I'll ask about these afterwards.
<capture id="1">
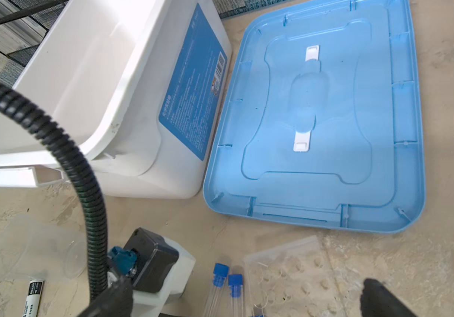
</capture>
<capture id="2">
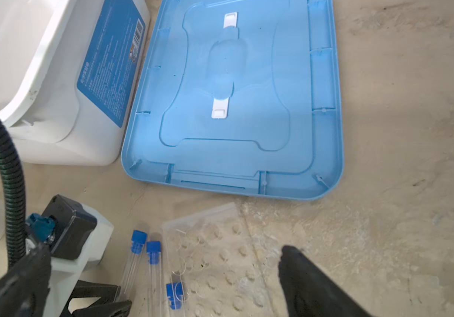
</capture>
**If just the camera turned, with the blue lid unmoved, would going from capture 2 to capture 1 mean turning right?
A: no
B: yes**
A

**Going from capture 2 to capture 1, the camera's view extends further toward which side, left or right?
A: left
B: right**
A

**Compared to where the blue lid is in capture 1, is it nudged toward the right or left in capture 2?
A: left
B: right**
A

